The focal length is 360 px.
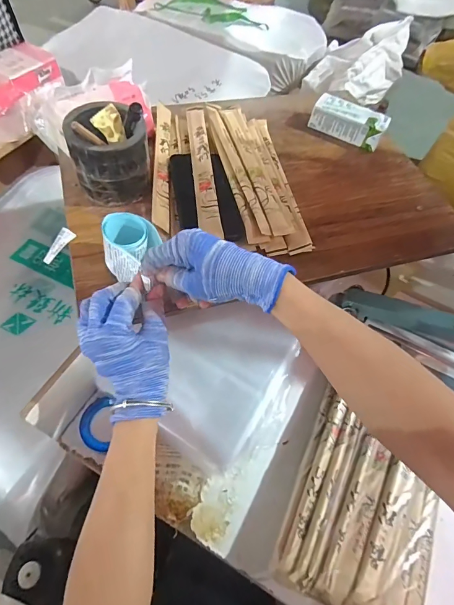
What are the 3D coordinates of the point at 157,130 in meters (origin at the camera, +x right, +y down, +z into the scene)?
(-0.109, -0.271, 0.552)

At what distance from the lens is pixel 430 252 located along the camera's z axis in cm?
49.8

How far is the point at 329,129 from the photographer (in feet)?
2.004

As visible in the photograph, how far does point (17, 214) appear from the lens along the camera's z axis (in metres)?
0.817

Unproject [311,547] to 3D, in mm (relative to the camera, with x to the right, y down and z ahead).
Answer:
(91, 263, 390)

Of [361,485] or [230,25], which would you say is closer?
[361,485]

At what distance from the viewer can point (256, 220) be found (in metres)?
0.456

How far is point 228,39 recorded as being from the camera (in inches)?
58.64

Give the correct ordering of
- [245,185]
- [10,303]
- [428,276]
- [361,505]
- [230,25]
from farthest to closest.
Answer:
[230,25]
[10,303]
[428,276]
[245,185]
[361,505]

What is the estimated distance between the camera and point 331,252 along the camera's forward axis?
471 millimetres

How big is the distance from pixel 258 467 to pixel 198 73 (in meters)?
1.300

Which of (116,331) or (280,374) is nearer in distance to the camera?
(116,331)

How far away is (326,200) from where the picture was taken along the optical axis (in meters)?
0.523

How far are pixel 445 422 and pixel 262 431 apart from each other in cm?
23.5

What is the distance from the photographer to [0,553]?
1.966 feet

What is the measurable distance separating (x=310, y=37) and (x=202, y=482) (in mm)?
1778

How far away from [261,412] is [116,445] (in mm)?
192

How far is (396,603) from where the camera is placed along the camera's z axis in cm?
37.5

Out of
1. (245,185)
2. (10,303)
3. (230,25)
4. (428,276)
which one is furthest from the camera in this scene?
(230,25)

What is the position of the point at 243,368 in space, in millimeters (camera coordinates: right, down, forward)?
(21, 87, 472)

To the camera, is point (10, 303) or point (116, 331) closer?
point (116, 331)

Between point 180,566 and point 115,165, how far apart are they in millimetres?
491

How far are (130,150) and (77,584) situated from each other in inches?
17.15
